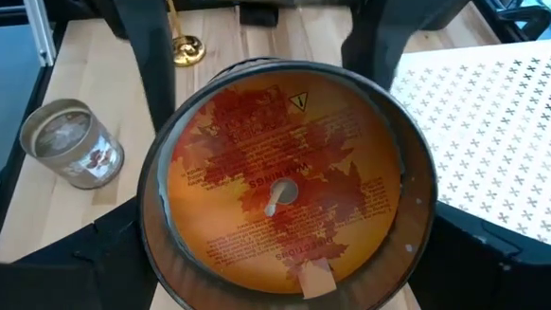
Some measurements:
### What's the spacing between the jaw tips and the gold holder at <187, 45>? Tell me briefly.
Measured at the fingertips, my distance to the gold holder at <187, 45> is 43.2 centimeters.

